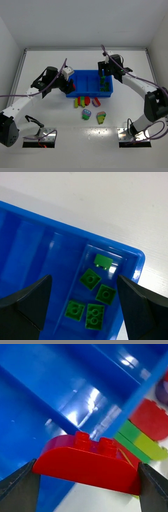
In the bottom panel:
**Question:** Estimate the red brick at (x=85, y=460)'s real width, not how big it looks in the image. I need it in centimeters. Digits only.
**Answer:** 2.6

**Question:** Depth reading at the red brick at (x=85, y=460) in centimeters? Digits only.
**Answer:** 12.9

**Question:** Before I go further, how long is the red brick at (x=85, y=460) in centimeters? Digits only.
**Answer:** 5.4

